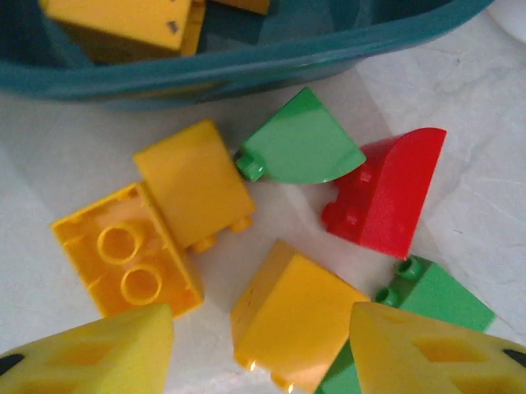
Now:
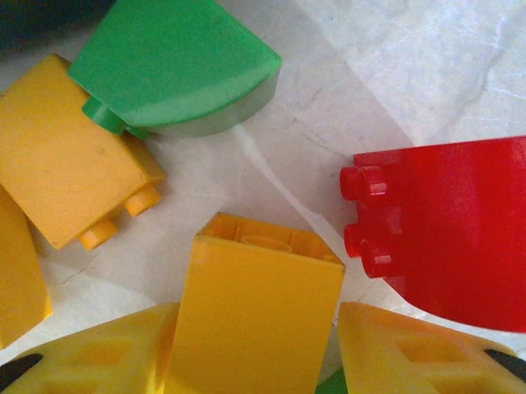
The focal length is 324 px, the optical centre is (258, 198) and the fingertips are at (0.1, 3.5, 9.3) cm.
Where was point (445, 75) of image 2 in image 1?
[437, 172]
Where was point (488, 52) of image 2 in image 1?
[462, 164]
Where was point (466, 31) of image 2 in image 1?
[452, 148]
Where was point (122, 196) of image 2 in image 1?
[238, 218]
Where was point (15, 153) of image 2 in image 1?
[173, 179]
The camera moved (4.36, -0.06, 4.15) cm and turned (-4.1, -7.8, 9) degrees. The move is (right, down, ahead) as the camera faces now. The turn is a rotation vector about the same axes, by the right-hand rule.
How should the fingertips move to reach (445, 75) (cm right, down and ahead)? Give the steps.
Match in image 1: (437, 172)
Lens distortion: small
With the camera's turn undone = (437, 172) rotated by (4.1, 7.8, -9) degrees = (493, 111)
Disparity in x = 493 - 445 = 48 px
Pixels from centre = 493 - 258 = 235 px
Depth = (focal length * move right - pixels from centre * move ahead) / disparity = (324 * 4.36 - 235 * 4.15) / 48 = (1412.64 - 975.25) / 48 = 437.39 / 48 = 9.1 cm
Right of the camera = (x - centre x) * depth / focal length = (445 - 258) * 9.1 / 324 = 5.3 cm
Down from the camera = (y - centre y) * depth / focal length = (75 - 198) * 9.1 / 324 = -3.5 cm
From the fingertips = (right, down, depth) - fingertips = (5.3, -3.5, 9.1) - (0.1, 3.5, 9.3) = (5.2, -7.0, -0.2) cm
Between the fingers? no
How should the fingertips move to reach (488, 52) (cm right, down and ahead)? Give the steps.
Match in image 1: (462, 164)
Lens distortion: small
With the camera's turn undone = (462, 164) rotated by (4.1, 7.8, -9) degrees = (522, 96)
Disparity in y = 96 - 52 = 44 px
Pixels from centre = 96 - 198 = -102 px
Depth = (focal length * move down - pixels from centre * move ahead) / disparity = (324 * (-0.06) - (-102) * 4.15) / 44 = (-19.44 - (-423.3)) / 44 = 403.86 / 44 = 9.2 cm
Right of the camera = (x - centre x) * depth / focal length = (488 - 258) * 9.2 / 324 = 6.5 cm
Down from the camera = (y - centre y) * depth / focal length = (52 - 198) * 9.2 / 324 = -4.1 cm
From the fingertips = (right, down, depth) - fingertips = (6.5, -4.1, 9.2) - (0.1, 3.5, 9.3) = (6.4, -7.6, -0.1) cm
Between the fingers? no
